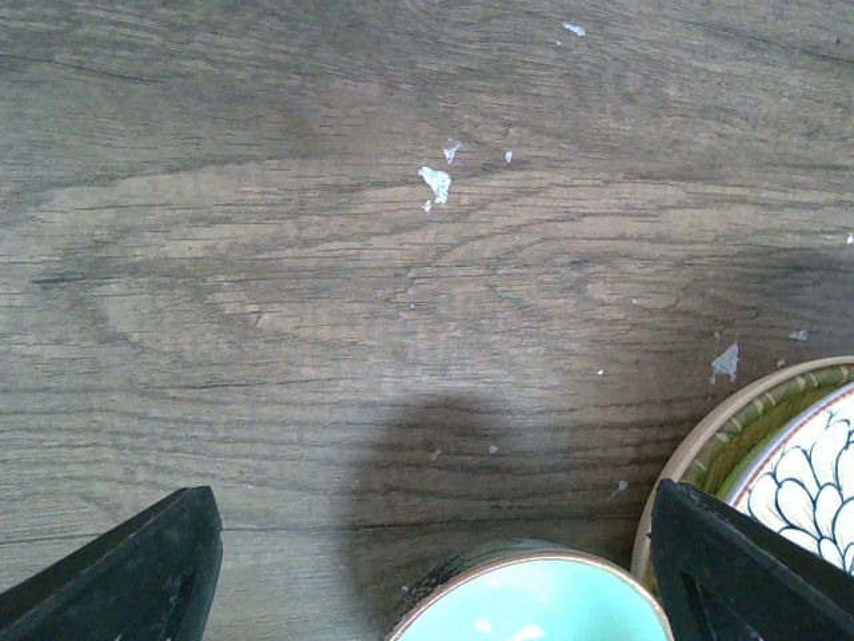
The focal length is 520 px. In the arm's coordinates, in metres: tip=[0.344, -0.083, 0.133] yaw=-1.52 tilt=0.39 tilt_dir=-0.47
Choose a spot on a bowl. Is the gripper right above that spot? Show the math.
Bowl: pixel (523, 588)
Where the gripper would land: (374, 381)
Gap right in the image ≈ 0.054 m
Gap up in the image ≈ -0.079 m
Image right, in the arm's axes = (cos(yaw), sin(yaw)) = (cos(-1.52), sin(-1.52)) = (0.051, -0.999)
Image up, in the arm's axes = (-sin(yaw), cos(yaw)) = (0.999, 0.051)
Move = gap right × image right + gap up × image up = 0.054 × (0.051, -0.999) + (-0.079) × (0.999, 0.051) = (-0.076, -0.058) m
New position = tip + move = (0.344, -0.083) + (-0.076, -0.058) = (0.268, -0.141) m
Distance to move = √((-0.076)² + (-0.058)²) = 0.096 m
Lined up (within 0.02 m)? 0.096 ≥ 0.02, so no
